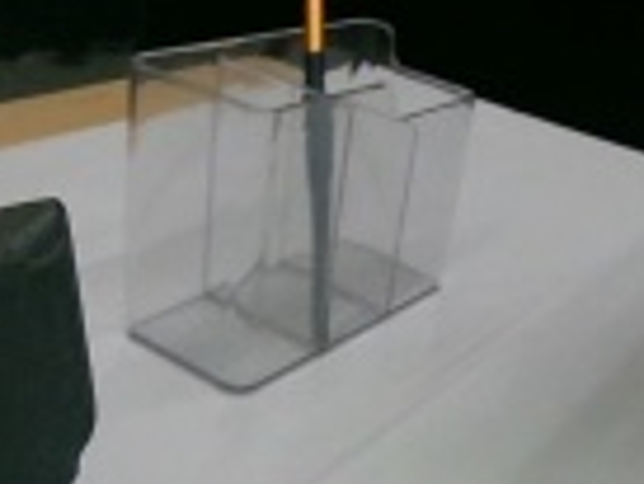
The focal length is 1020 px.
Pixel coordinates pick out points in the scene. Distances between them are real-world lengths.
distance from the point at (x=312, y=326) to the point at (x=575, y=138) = 33.1cm.
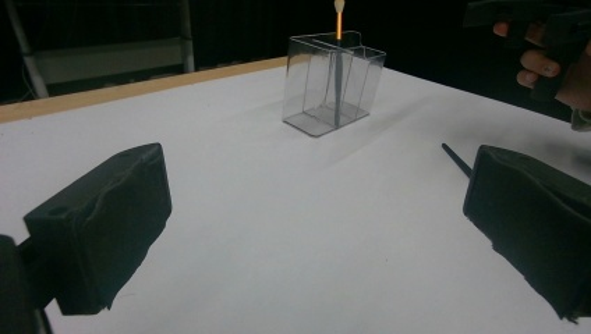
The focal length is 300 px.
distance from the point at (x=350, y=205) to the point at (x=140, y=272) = 16.9cm.
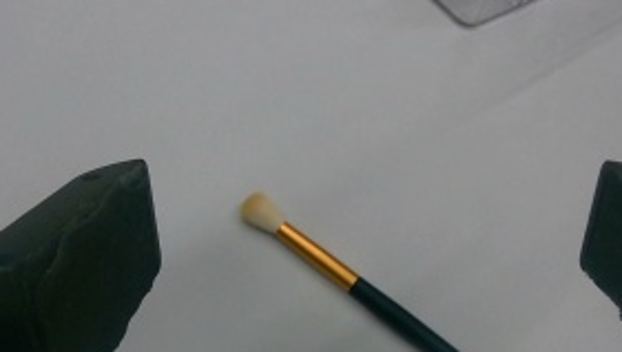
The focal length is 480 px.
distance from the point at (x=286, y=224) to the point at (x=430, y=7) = 16.3cm.
